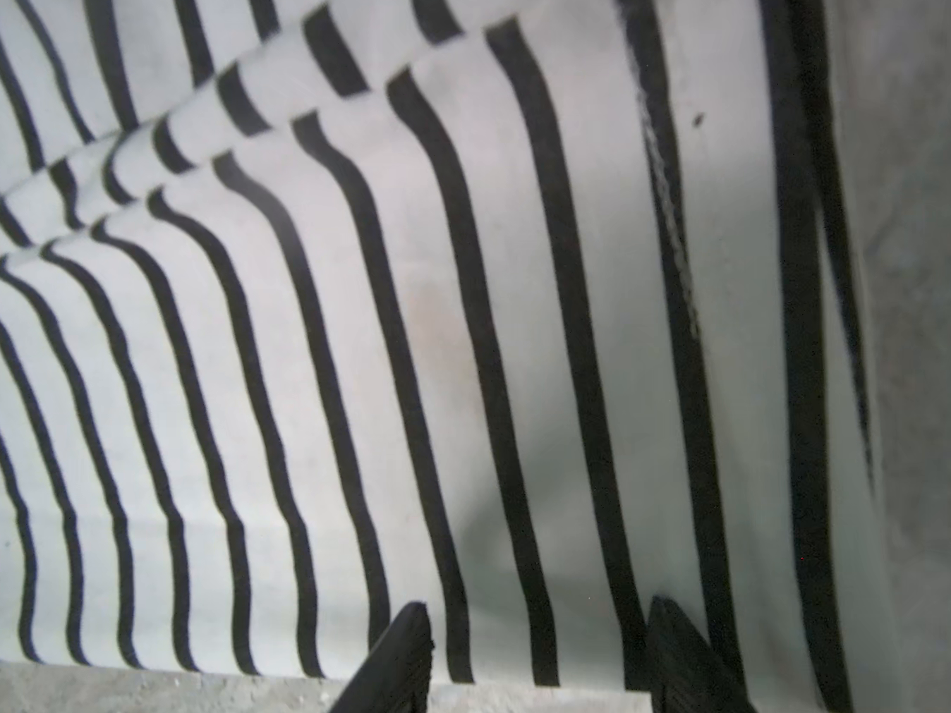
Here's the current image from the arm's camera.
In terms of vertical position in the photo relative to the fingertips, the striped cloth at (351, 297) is further up.
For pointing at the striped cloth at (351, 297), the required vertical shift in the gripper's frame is up.
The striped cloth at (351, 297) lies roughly 72 millimeters from the fingertips.
